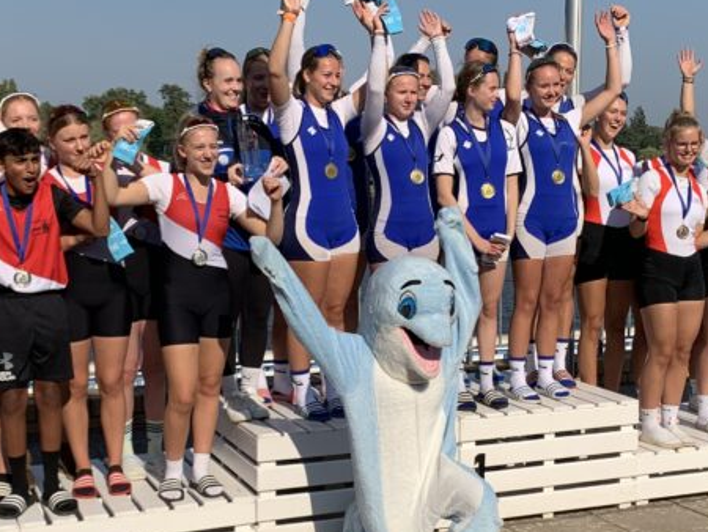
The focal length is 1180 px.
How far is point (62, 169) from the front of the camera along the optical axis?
5.66 m

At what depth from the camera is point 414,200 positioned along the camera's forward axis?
621cm

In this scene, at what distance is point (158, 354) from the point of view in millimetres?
6391

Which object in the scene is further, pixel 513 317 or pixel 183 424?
pixel 513 317

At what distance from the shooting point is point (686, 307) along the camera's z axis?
6.58 metres

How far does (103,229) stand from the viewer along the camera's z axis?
5394mm

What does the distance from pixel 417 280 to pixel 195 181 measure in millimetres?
1249

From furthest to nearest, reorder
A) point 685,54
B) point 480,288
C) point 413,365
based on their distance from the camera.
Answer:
point 685,54 > point 480,288 > point 413,365

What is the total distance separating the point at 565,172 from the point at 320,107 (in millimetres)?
1466

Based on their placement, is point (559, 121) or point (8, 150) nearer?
point (8, 150)

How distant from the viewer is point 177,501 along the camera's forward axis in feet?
18.2

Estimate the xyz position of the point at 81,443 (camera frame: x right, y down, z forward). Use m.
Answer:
(-1.30, 0.84, 5.61)

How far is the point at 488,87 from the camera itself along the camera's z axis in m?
6.45

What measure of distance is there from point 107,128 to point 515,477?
108 inches

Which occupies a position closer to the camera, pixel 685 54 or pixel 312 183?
pixel 312 183

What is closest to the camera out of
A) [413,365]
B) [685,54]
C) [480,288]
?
[413,365]

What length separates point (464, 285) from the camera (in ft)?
18.0

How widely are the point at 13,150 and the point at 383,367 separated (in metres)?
1.85

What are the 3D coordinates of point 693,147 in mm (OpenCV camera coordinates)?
(1877, -654, 6557)

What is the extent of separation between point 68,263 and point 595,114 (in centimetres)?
322

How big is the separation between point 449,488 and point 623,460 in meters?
1.74

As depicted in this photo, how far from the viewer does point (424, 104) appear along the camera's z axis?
643 cm

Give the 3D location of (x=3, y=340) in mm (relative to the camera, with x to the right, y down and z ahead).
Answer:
(-1529, 329, 5178)
